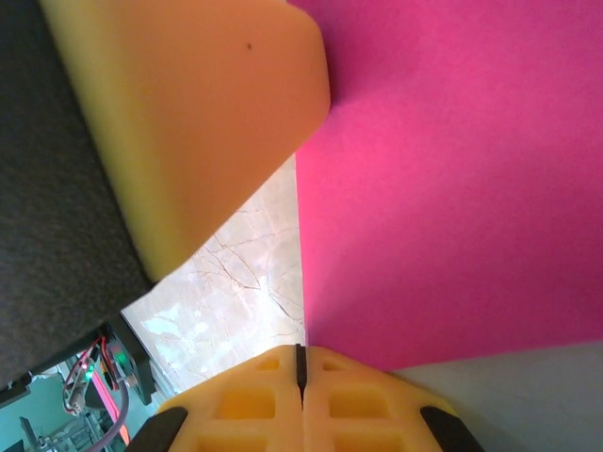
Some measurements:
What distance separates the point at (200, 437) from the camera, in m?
0.056 meters

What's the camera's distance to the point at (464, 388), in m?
0.064 meters

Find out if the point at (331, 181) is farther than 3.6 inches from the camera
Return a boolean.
false

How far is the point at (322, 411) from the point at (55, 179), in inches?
2.0 inches

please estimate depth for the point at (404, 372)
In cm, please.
7.3 centimeters

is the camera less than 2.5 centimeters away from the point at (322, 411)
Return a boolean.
false

